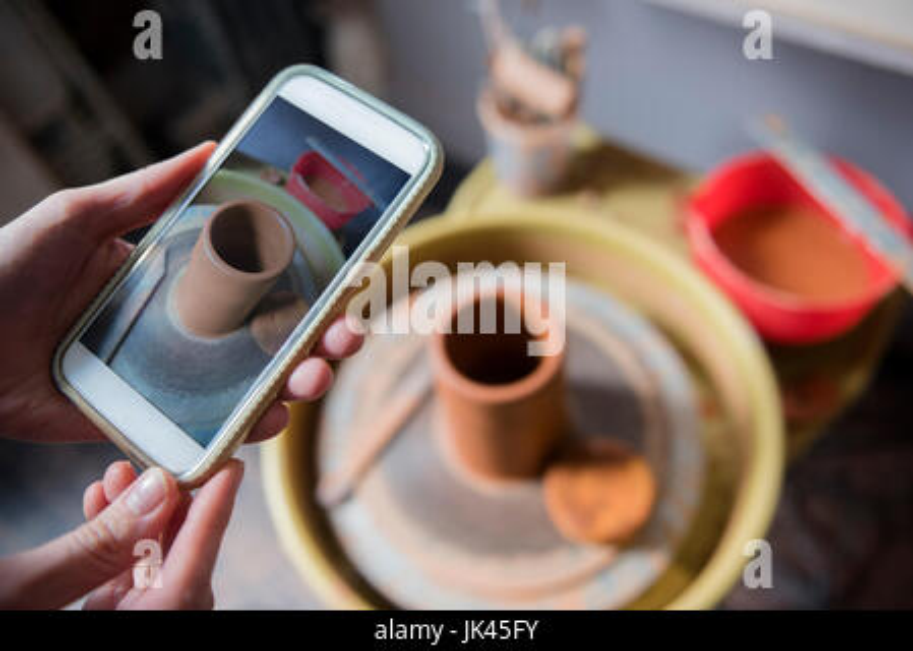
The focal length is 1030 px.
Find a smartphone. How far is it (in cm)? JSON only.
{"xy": [245, 273], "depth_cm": 30.3}
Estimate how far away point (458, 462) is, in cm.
39.6
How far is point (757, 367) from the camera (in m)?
0.393
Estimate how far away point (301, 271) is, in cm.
31.1
